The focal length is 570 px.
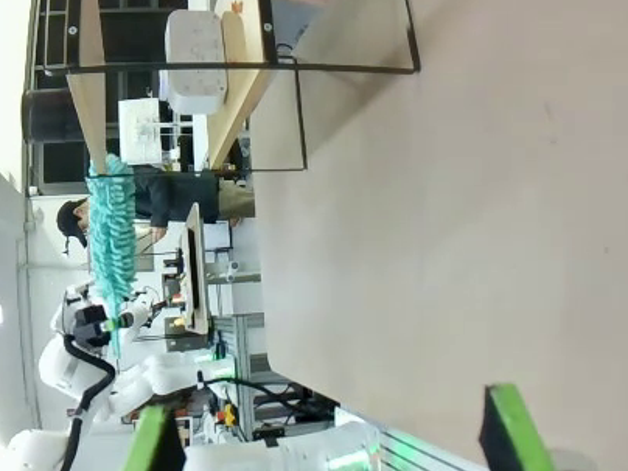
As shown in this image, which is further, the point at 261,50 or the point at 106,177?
the point at 106,177

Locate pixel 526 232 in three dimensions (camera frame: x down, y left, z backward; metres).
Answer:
(-0.003, -0.168, -0.428)

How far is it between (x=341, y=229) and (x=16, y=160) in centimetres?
488.9

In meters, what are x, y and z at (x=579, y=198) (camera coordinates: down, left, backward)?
(-0.027, -0.186, -0.369)

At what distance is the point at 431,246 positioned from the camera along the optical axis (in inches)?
22.44

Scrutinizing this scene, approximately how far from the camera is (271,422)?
2.411 meters

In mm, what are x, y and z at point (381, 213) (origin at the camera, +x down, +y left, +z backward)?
(-26, -81, -675)

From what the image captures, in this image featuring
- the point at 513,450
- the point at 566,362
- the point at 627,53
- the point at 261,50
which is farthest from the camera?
the point at 261,50

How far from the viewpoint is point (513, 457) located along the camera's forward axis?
0.346 feet

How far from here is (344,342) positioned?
0.808 m

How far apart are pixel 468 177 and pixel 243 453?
717mm

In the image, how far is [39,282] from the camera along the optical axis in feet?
16.089

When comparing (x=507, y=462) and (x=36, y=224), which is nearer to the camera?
(x=507, y=462)

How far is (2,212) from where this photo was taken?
4614 millimetres

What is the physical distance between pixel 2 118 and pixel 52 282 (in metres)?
1.645

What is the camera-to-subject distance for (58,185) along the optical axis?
487.8cm

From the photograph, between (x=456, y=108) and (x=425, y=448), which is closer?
(x=456, y=108)

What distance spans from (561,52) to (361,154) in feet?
1.208

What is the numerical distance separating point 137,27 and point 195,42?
16.885ft

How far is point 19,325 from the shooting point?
4878 mm

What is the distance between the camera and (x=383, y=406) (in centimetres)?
68.8

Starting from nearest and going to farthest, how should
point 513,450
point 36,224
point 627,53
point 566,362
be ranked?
point 513,450, point 627,53, point 566,362, point 36,224

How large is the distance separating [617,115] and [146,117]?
372.4 centimetres
